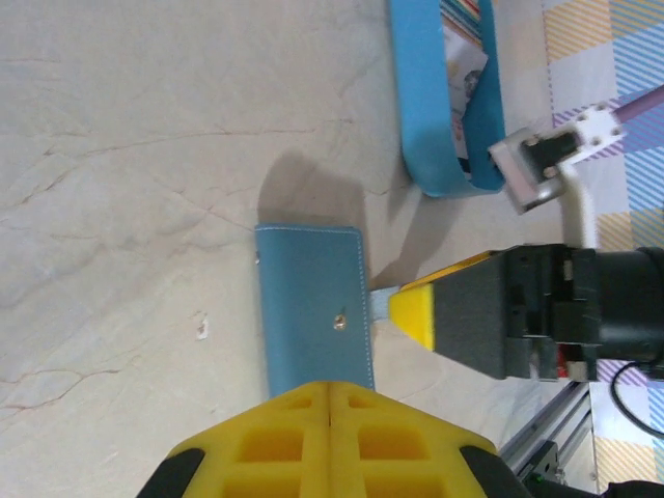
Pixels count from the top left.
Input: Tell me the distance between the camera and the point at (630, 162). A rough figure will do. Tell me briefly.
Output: Maybe 608 mm.
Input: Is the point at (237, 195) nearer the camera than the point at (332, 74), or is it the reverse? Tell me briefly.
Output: The point at (237, 195) is in front.
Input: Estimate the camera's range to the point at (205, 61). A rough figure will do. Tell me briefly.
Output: Roughly 188 mm.
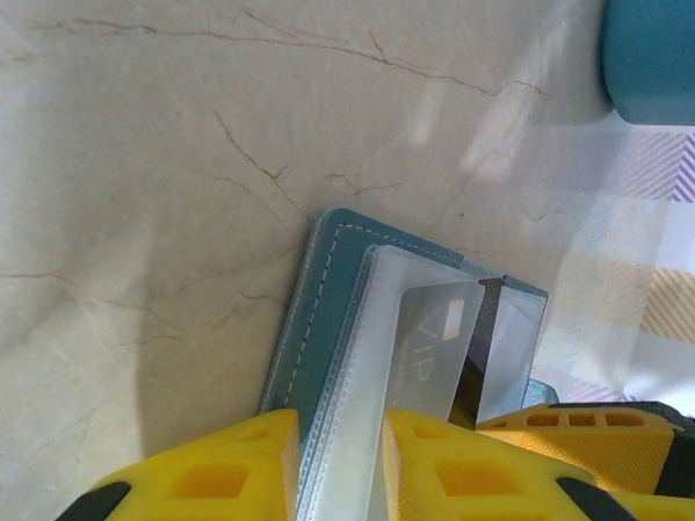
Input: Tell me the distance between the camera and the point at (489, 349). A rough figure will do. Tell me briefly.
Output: Maybe 163 mm.
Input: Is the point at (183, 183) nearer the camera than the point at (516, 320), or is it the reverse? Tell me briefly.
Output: The point at (183, 183) is in front.
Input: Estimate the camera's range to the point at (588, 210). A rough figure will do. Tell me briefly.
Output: Roughly 260 mm.
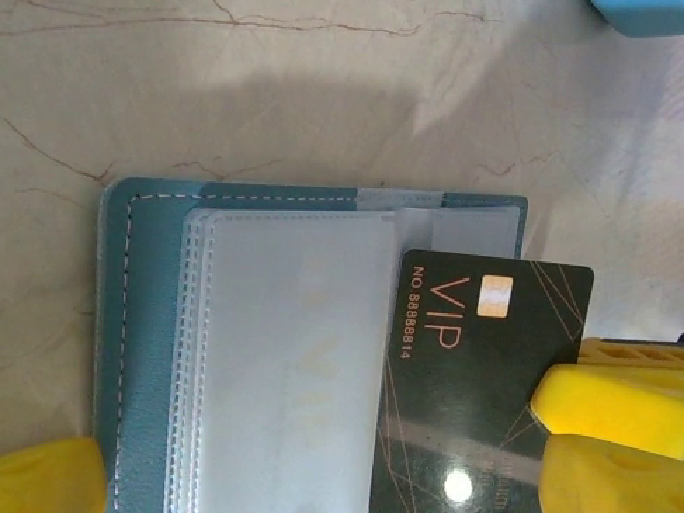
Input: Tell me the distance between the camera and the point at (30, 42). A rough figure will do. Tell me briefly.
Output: Maybe 77 mm.
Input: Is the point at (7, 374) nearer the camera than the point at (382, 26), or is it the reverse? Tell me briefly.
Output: The point at (7, 374) is in front.
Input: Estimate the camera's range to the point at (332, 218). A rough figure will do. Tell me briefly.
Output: Roughly 116 mm.
